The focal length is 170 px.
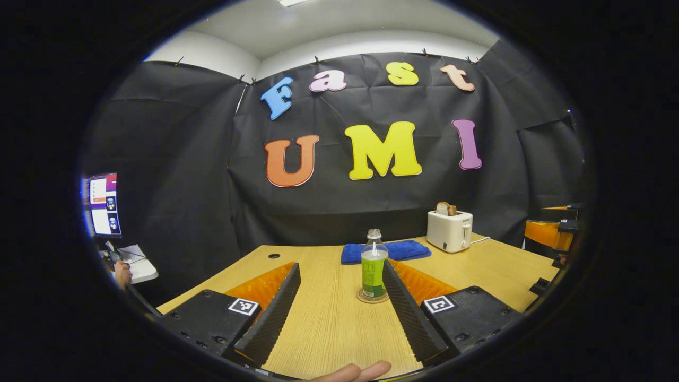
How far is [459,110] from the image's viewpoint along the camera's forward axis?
625 mm

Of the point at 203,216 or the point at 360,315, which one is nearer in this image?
the point at 360,315

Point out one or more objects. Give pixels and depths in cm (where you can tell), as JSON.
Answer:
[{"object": "wooden table", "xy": [329, 323]}, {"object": "clear water bottle", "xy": [374, 265]}, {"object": "monitor", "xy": [103, 204]}, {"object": "white toaster", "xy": [450, 229], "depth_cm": 49.0}, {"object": "round coaster", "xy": [372, 297], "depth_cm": 30.6}]

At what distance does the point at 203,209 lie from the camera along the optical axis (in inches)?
24.45

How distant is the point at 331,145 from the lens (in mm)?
752

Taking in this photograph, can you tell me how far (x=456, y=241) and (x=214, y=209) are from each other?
106.2 centimetres

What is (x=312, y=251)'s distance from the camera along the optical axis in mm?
675

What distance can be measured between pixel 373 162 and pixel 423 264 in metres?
0.501

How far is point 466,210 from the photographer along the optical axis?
64.8cm

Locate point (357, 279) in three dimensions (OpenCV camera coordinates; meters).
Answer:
(0.049, 0.267, 0.414)

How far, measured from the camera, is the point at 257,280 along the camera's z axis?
104 mm

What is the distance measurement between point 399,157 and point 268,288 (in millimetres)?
727

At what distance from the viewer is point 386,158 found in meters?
0.703

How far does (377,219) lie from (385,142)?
38.7cm

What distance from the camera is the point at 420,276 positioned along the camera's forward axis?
107 mm

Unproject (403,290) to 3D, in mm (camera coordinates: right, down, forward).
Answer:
(43, 73, 91)

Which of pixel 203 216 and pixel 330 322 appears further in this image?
pixel 203 216

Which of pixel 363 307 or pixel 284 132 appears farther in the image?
pixel 284 132
